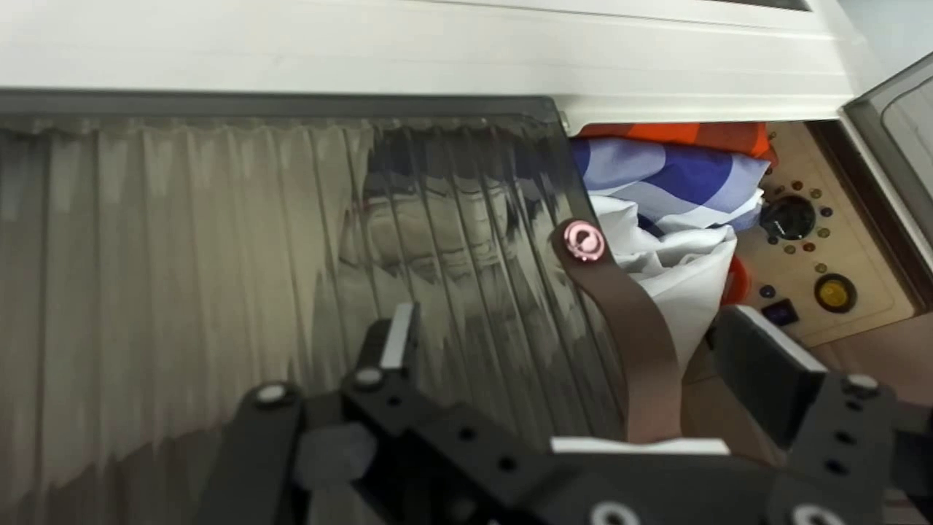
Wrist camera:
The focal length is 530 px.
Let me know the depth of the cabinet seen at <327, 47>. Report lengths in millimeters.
184 mm.
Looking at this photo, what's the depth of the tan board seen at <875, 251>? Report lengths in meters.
0.282 m.
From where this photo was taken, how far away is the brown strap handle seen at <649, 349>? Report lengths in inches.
6.6 in.
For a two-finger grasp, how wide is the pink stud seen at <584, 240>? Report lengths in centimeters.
1.5 cm.
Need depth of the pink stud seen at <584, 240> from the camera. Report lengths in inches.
7.0 in.
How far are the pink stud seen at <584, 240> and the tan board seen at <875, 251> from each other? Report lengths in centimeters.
20.3 cm.
